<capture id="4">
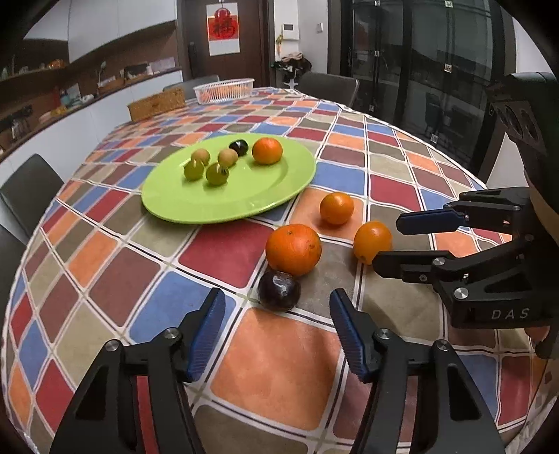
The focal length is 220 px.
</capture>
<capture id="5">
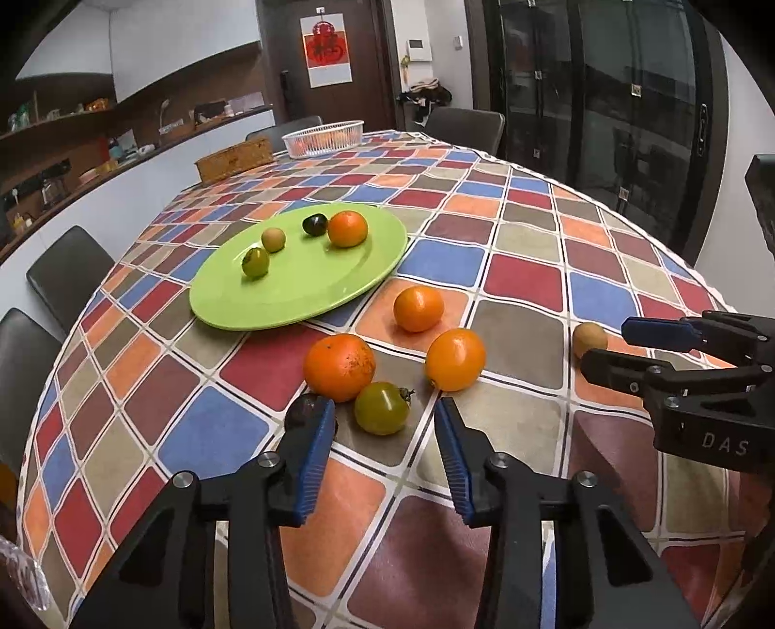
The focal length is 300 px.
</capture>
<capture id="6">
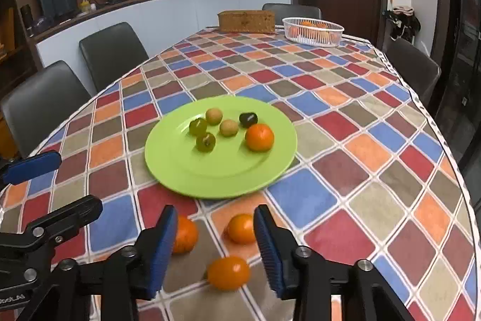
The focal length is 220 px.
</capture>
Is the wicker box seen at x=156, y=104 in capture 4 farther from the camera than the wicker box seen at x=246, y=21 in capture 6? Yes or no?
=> No
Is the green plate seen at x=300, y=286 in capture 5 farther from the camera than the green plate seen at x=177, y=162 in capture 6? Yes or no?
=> No
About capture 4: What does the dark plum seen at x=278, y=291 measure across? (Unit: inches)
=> 1.1 in
